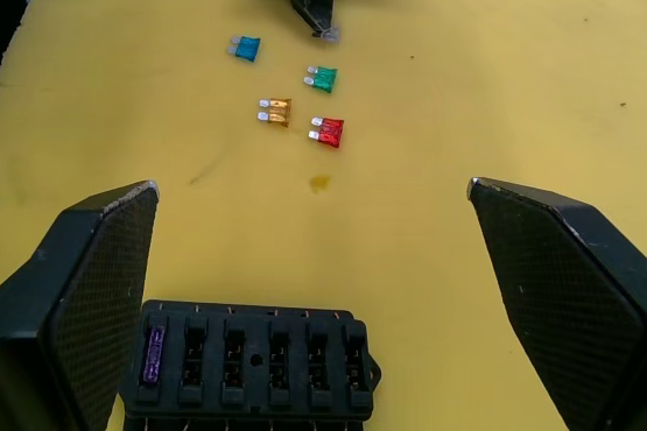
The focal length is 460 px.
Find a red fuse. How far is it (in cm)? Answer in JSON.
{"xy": [329, 134], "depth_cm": 27.3}
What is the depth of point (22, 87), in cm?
26.5
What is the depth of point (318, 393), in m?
0.165
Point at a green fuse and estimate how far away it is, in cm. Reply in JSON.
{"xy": [324, 79], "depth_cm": 29.7}
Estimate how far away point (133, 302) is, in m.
0.087
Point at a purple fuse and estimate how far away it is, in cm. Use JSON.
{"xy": [150, 374], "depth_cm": 15.9}
